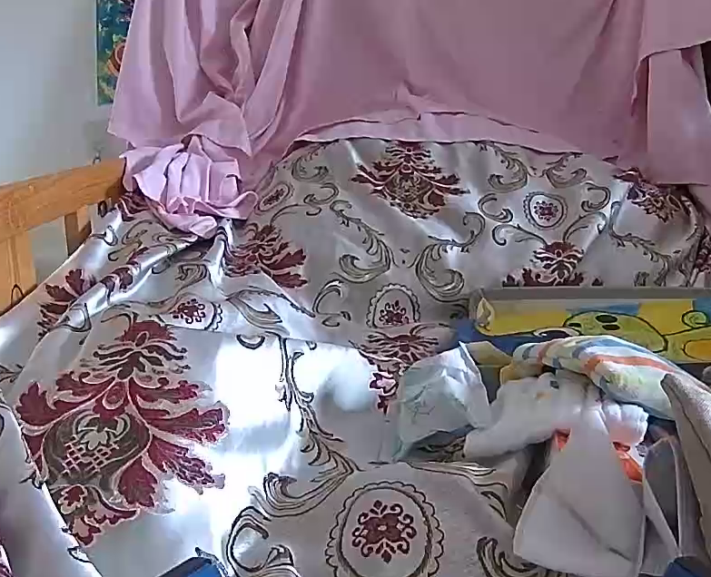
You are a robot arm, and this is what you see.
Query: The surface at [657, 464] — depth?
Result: about 32.9 cm
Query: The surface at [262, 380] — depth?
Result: about 47.7 cm
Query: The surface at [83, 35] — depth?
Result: about 137.3 cm
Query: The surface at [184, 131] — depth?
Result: about 129.4 cm
